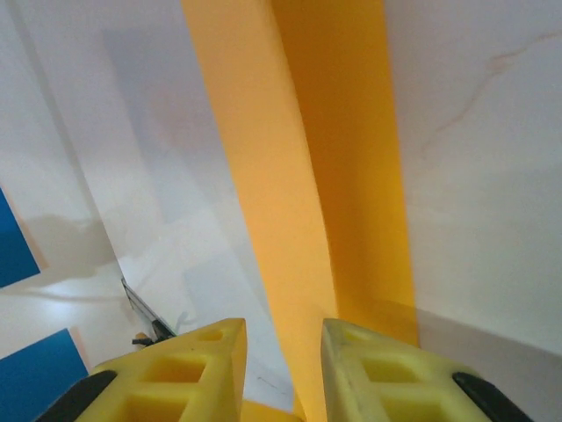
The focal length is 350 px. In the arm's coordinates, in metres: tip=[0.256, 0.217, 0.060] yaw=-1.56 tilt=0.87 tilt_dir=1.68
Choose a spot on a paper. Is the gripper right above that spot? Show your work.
Paper: pixel (290, 176)
Going straight down, the gripper lands at: (394, 258)
Error right in the image: about -0.054 m
Error up in the image: about 0.013 m
Image right, in the arm's axes = (cos(yaw), sin(yaw)) = (cos(-1.56), sin(-1.56)) = (0.011, -1.000)
Image up, in the arm's axes = (-sin(yaw), cos(yaw)) = (1.000, 0.011)
Move = error right * image right + error up * image up = -0.054 * (0.011, -1.000) + 0.013 * (1.000, 0.011) = (0.012, 0.054) m
New position = tip + move = (0.256, 0.217) + (0.012, 0.054) = (0.268, 0.271) m
Distance to move = sqrt(0.012^2 + 0.054^2) = 0.055 m
Lined up (within 0.02 m)? 0.055 >= 0.02, so no
